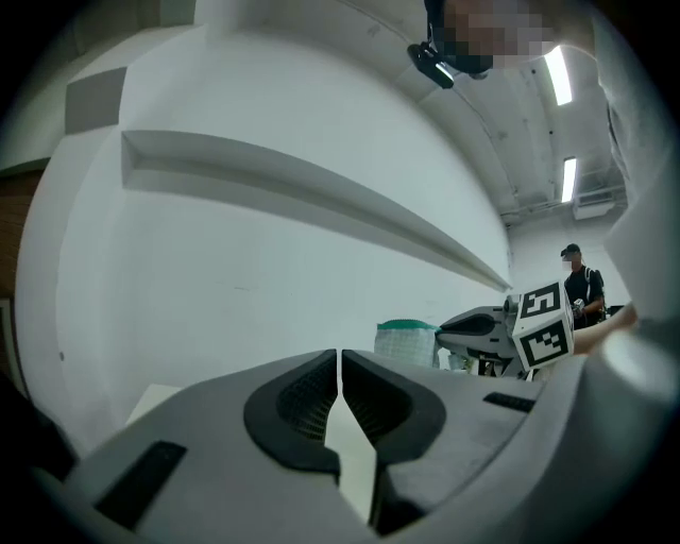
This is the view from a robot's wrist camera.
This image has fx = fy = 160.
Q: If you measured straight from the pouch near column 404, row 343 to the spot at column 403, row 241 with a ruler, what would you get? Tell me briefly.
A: About 745 millimetres apart.
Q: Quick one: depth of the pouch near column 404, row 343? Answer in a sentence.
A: It's about 244 millimetres away.
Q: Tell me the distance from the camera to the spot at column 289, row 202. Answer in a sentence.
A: The spot at column 289, row 202 sits about 586 millimetres away.
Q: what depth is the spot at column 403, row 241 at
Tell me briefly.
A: 876 millimetres, roughly.
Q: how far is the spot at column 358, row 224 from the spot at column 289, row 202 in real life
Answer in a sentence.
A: It's about 326 millimetres.
